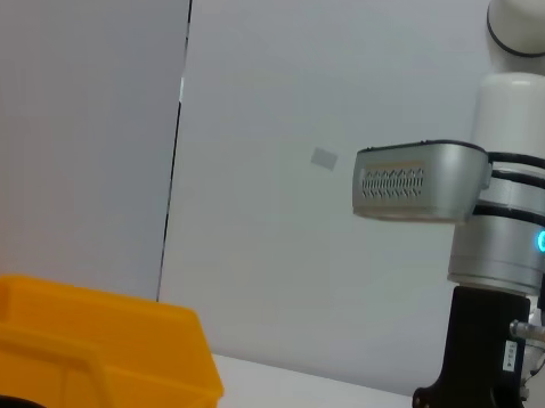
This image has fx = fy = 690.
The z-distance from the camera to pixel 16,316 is 62.1 cm.
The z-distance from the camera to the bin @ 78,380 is 45.4 cm.
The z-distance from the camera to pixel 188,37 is 88.2 cm.
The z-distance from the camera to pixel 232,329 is 88.7 cm.
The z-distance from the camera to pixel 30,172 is 64.1 cm.
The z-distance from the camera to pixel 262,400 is 73.0 cm.
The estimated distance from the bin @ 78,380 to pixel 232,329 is 44.3 cm.
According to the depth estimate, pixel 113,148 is 76.5 cm from the camera.
